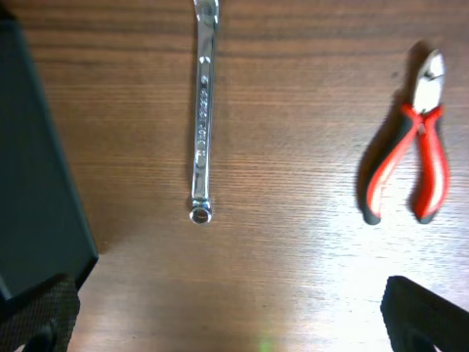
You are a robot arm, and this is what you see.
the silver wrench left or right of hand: Left.
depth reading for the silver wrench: 199 mm.
